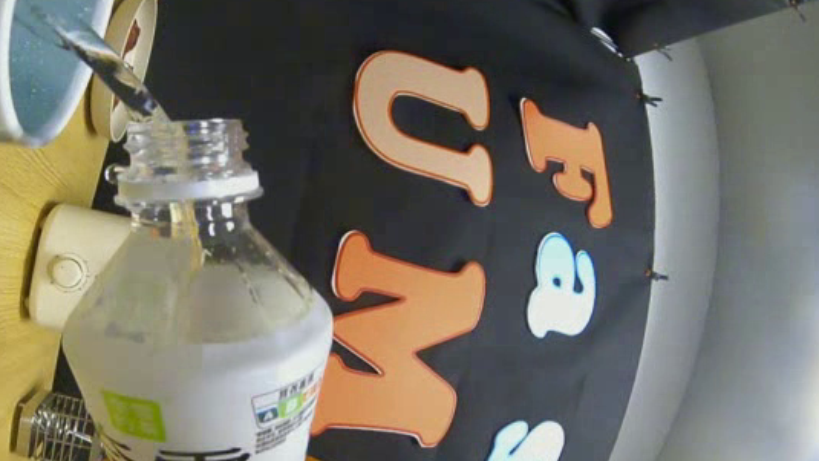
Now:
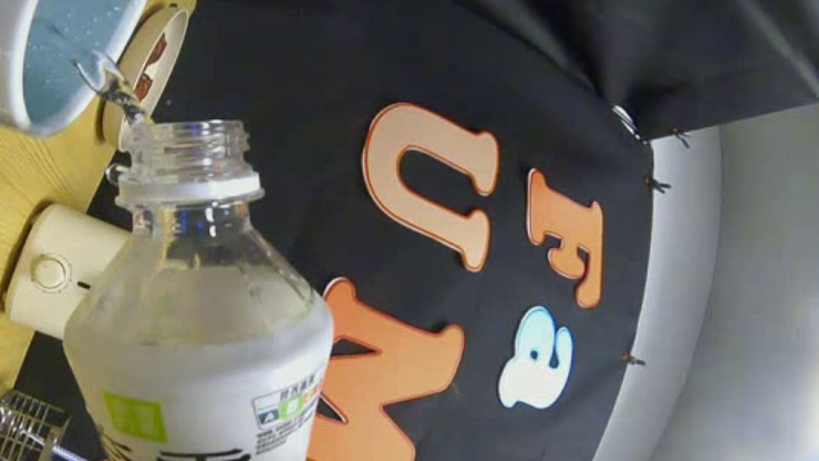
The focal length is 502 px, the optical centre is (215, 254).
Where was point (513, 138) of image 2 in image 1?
[498, 71]
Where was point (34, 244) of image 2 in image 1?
[47, 246]
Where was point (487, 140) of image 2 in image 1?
[473, 75]
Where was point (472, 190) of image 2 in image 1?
[467, 126]
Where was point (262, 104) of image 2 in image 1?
[245, 71]
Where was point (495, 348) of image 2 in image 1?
[516, 280]
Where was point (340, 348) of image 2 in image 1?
[364, 304]
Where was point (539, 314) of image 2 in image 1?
[555, 240]
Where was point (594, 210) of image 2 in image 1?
[591, 131]
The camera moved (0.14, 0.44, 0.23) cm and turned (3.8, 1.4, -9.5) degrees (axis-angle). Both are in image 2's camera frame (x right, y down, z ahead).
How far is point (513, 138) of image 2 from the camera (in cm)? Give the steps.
In image 1: (498, 71)
Lens distortion: too large to triangulate
Depth ≈ 89.4 cm
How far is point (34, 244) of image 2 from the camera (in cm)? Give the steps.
In image 1: (47, 246)
Lens distortion: too large to triangulate
Depth ≈ 43.6 cm
